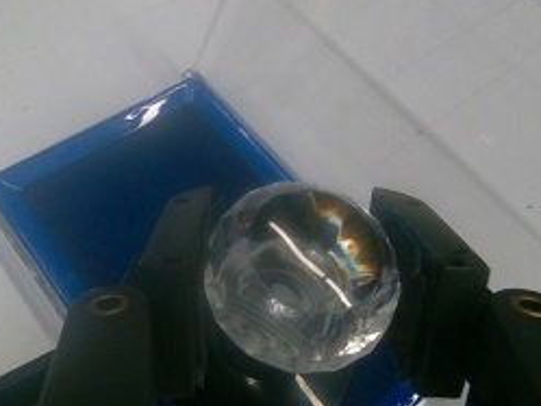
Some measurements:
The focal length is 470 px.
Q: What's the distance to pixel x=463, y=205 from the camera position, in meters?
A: 0.192 meters
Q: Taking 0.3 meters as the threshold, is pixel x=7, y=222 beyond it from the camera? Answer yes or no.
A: no
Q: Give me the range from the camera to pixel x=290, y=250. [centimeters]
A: 8.6 centimeters
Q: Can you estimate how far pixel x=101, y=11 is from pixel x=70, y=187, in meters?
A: 0.101 meters
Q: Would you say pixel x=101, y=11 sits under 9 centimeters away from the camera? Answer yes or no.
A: no
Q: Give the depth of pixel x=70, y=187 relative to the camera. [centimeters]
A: 14.8 centimeters
